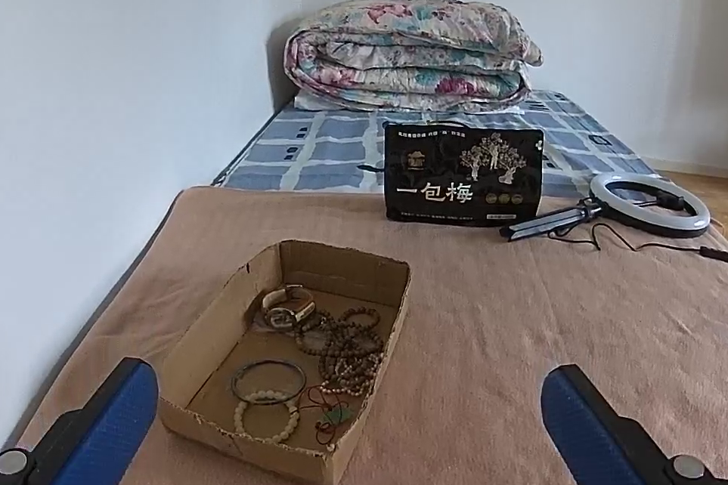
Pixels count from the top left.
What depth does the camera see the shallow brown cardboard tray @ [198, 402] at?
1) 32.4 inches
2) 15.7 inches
2) 15.7 inches
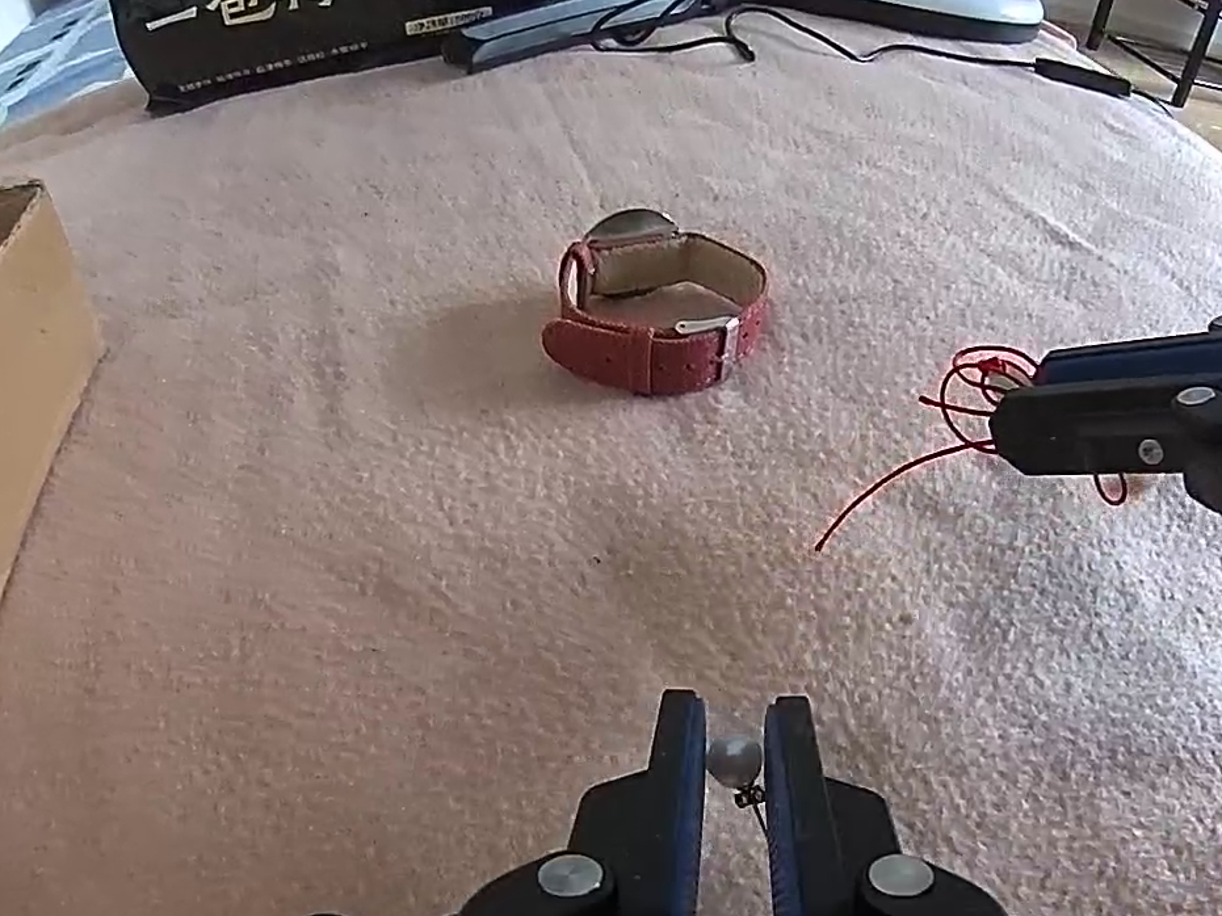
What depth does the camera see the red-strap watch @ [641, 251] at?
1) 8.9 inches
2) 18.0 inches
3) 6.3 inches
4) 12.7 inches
1) 8.9 inches
